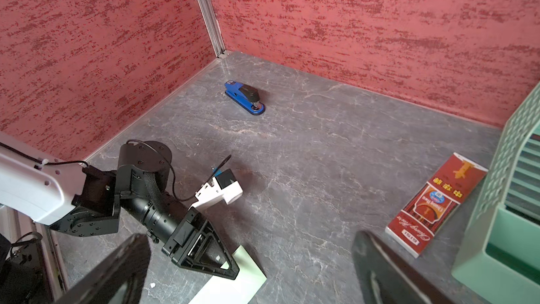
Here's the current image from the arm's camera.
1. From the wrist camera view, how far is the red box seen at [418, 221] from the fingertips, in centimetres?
36.3 centimetres
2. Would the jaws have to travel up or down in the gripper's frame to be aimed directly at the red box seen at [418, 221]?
down
